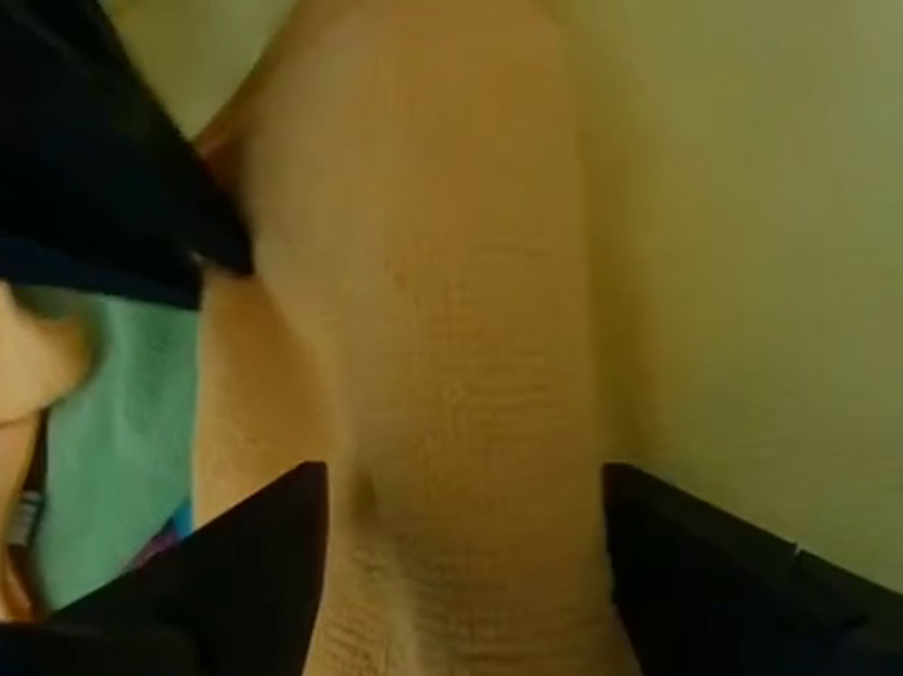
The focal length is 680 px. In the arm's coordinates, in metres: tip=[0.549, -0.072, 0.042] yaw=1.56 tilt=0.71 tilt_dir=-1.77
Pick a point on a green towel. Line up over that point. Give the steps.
Green towel: pixel (120, 425)
Going straight down, the gripper lands at: (478, 501)
Gap right in the picture ≈ -0.140 m
Gap up in the picture ≈ -0.016 m (measured in the arm's xy plane; from this camera angle, the point appears above the landing spot)
Picture right, in the arm's axes = (cos(yaw), sin(yaw)) = (cos(1.56), sin(1.56)) = (0.011, 1.000)
Picture up, in the arm's axes = (-sin(yaw), cos(yaw)) = (-1.000, 0.011)
Move = gap right · picture right + gap up · picture up = -0.140 · (0.011, 1.000) + (-0.016) · (-1.000, 0.011) = (0.014, -0.140) m
New position = tip + move = (0.549, -0.072) + (0.014, -0.140) = (0.563, -0.212) m
Length of the move = √(0.014² + (-0.140)²) = 0.141 m
Already lined up (within 0.02 m)? 0.141 ≥ 0.02, so no
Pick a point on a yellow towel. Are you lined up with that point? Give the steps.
Yellow towel: pixel (399, 348)
Going straight down, the gripper lands at: (478, 501)
Gap right in the picture ≈ -0.011 m
Gap up in the picture ≈ 0.025 m
Picture right, in the arm's axes = (cos(yaw), sin(yaw)) = (cos(1.56), sin(1.56)) = (0.011, 1.000)
Picture up, in the arm's axes = (-sin(yaw), cos(yaw)) = (-1.000, 0.011)
Move = gap right · picture right + gap up · picture up = -0.011 · (0.011, 1.000) + 0.025 · (-1.000, 0.011) = (-0.025, -0.011) m
New position = tip + move = (0.549, -0.072) + (-0.025, -0.011) = (0.524, -0.083) m
Length of the move = √((-0.025)² + (-0.011)²) = 0.027 m
Lined up (within 0.02 m)? 0.027 ≥ 0.02, so no
